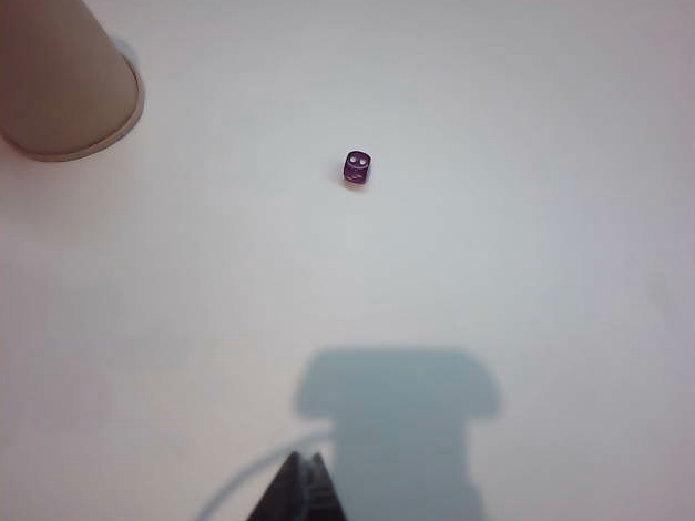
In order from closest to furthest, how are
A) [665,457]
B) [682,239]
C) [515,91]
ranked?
[665,457] → [682,239] → [515,91]

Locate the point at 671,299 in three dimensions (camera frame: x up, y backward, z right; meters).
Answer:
(-0.019, -0.242, 0.155)

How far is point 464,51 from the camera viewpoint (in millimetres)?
289

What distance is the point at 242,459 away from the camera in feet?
0.704

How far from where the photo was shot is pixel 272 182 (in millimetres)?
259

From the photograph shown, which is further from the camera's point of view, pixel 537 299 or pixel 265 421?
pixel 537 299

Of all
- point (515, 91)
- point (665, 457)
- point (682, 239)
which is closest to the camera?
point (665, 457)

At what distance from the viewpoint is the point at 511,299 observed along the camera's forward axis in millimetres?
241

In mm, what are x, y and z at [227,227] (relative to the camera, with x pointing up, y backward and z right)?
(16, -250, -59)

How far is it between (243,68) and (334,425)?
197 mm

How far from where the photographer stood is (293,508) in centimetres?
8.7

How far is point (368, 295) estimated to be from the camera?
0.788 feet

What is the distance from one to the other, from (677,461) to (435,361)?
112mm

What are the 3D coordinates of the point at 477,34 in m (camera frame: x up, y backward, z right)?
(0.131, -0.293, 0.075)

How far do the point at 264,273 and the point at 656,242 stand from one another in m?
0.195

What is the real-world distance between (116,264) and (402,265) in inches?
5.40

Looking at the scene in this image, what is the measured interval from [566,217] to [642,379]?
83mm

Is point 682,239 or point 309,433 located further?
point 682,239

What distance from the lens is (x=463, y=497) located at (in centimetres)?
21.1

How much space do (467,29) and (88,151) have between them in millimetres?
220

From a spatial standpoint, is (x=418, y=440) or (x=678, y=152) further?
(x=678, y=152)

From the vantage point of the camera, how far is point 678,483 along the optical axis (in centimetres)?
21.4

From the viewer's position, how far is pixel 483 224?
25.3cm
